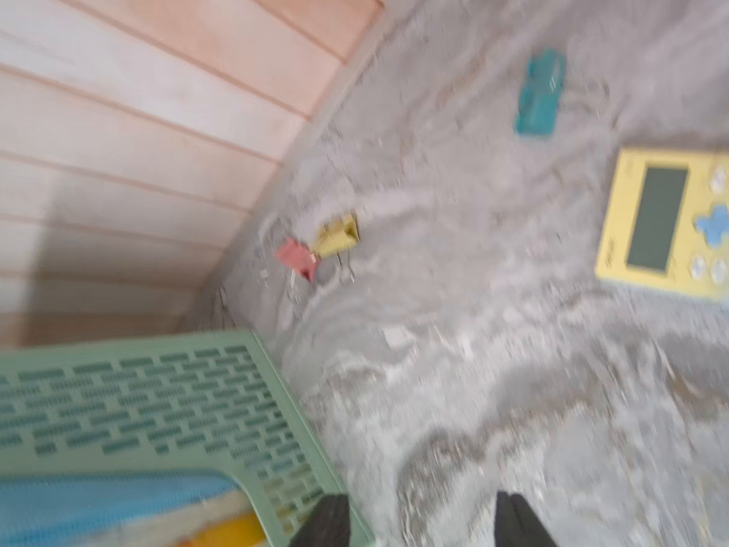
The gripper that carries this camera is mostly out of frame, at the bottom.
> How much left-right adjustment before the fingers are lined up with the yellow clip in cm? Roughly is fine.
Left 9 cm.
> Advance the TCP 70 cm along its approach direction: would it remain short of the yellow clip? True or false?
False.
